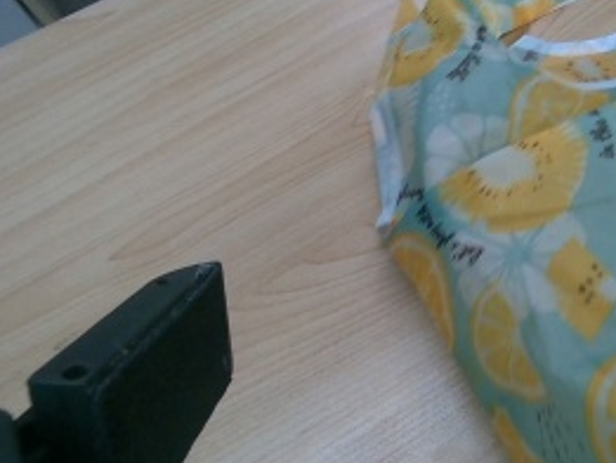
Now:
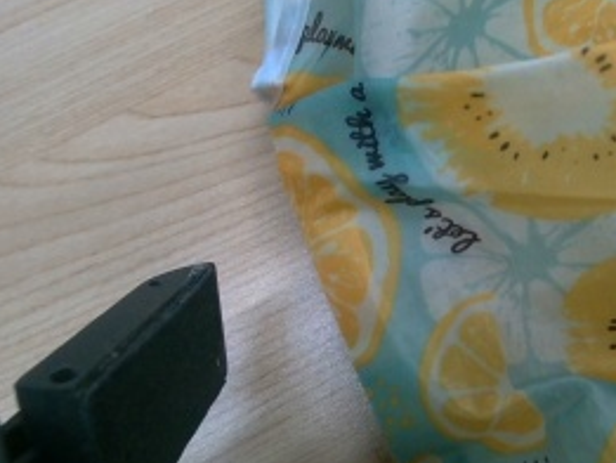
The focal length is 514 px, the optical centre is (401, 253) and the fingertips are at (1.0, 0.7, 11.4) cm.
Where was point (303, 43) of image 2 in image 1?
[400, 199]
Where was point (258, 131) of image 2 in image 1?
[383, 265]
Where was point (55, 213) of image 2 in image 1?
[267, 324]
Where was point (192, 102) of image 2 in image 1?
[342, 252]
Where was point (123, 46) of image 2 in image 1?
[298, 223]
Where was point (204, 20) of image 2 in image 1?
[343, 204]
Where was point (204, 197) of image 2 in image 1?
[353, 307]
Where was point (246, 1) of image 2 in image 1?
[368, 189]
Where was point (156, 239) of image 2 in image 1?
[328, 334]
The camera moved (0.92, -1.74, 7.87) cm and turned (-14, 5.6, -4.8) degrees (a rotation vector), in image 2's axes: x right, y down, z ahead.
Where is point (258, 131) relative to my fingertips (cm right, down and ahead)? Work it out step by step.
Match in image 1: (383, 265)
Lens distortion: small
Corrected for the turn = (383, 265) rotated by (14, -5.6, 4.8) degrees = (336, 133)
Parallax in x = 336 - 258 = 78 px
Pixels from centre = 336 - 401 = -65 px
Depth = (focal length × move right - pixels from centre × move ahead) / parallax = (514 × 0.92 - (-65) × 7.87) / 78 = (472.88 - (-511.55)) / 78 = 984.43 / 78 = 12.6 cm
Right of the camera = (x - centre x) × depth / focal length = (258 - 401) × 12.6 / 514 = -3.5 cm
Down from the camera = (y - centre y) × depth / focal length = (131 - 253) × 12.6 / 514 = -3.0 cm
From the fingertips = (right, down, depth) - fingertips = (-3.5, -3.0, 12.6) - (1.0, 0.7, 11.4) = (-4.5, -3.7, 1.2) cm
Would the fingertips close on that exact spot? no
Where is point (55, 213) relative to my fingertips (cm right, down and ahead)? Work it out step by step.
Match in image 1: (267, 324)
Lens distortion: small
Corrected for the turn = (267, 324) rotated by (14, -5.6, 4.8) degrees = (211, 184)
Parallax in x = 211 - 55 = 156 px
Pixels from centre = 211 - 401 = -190 px
Depth = (focal length × move right - pixels from centre × move ahead) / parallax = (514 × 0.92 - (-190) × 7.87) / 156 = (472.88 - (-1495.3)) / 156 = 1968.18 / 156 = 12.6 cm
Right of the camera = (x - centre x) × depth / focal length = (55 - 401) × 12.6 / 514 = -8.5 cm
Down from the camera = (y - centre y) × depth / focal length = (213 - 253) × 12.6 / 514 = -1.0 cm
From the fingertips = (right, down, depth) - fingertips = (-8.5, -1.0, 12.6) - (1.0, 0.7, 11.4) = (-9.5, -1.7, 1.2) cm
Would the fingertips close on that exact spot? no
